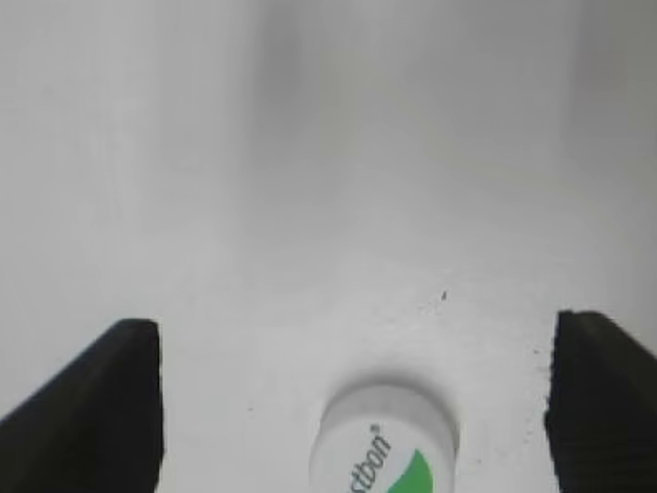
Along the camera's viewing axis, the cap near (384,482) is 178 millimetres out.
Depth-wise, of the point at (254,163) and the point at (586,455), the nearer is the point at (586,455).
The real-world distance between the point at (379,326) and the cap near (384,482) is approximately 33 millimetres.
